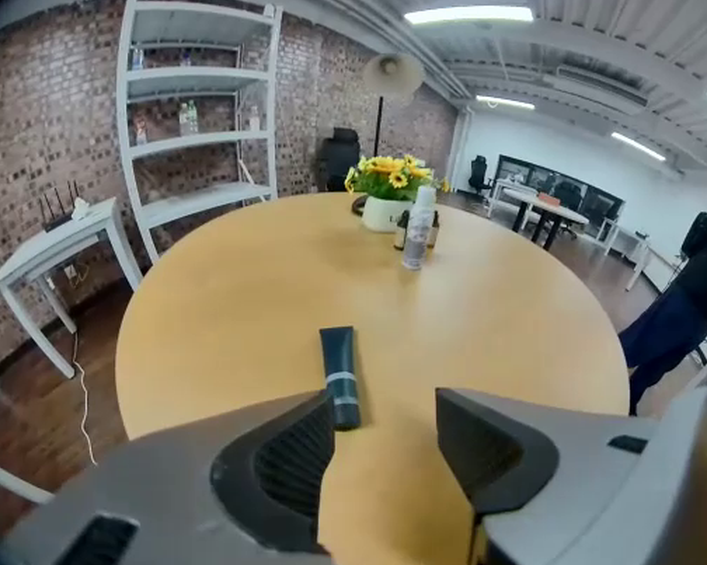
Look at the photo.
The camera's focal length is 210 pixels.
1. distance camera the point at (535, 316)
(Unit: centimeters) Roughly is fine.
27
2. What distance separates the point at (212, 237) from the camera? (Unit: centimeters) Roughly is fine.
45
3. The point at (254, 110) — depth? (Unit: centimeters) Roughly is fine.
125
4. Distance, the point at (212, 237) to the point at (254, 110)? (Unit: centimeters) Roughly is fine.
147
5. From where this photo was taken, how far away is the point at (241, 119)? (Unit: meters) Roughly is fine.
1.58
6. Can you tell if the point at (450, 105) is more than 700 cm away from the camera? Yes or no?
No
